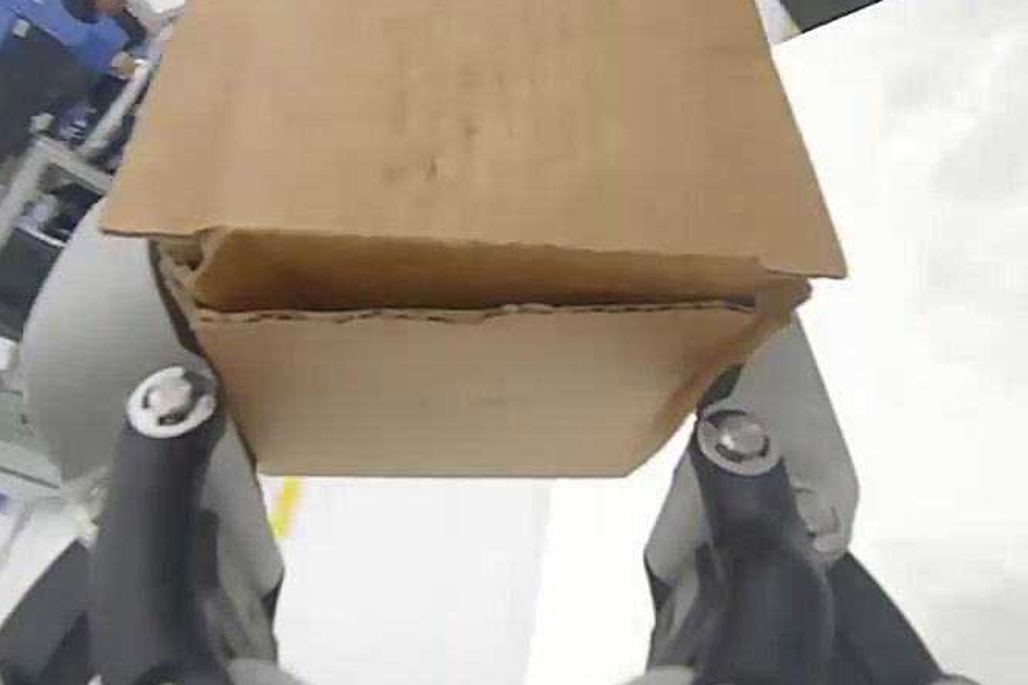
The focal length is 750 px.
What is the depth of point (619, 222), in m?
0.08
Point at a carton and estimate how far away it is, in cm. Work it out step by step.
Location: (450, 165)
Edge pixels: (126, 158), (815, 175)
Apparent size = √((815 - 126)² + (175 - 158)²) = 689 px
Physical size ≈ 8.0 cm
Distance from the camera = focal length × physical size / apparent size = 750 × 8.0 / 689 = 8.7 cm
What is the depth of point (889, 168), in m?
0.56
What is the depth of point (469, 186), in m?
0.08
